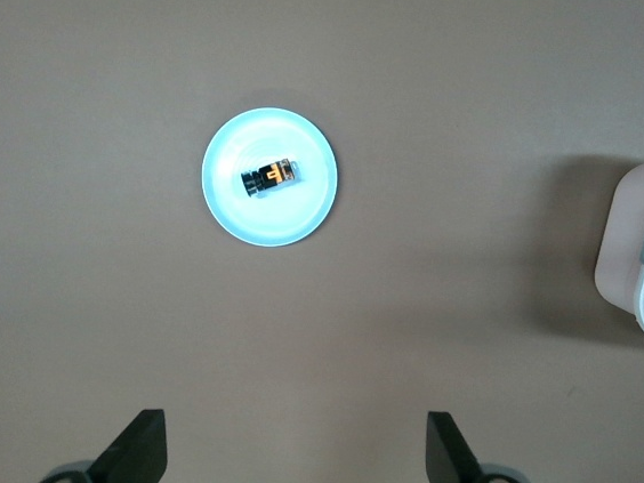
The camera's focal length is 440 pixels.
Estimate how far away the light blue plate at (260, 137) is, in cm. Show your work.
Physical size: about 18.4 cm
Edges: (270, 109), (270, 246)
Size in pixels = 246 - 109 = 137 px
Distance = focal length * physical size / size in pixels = 440 * 18.4 / 137 = 59.1 cm
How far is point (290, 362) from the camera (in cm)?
65.9
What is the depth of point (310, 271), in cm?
63.6
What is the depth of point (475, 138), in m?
0.598
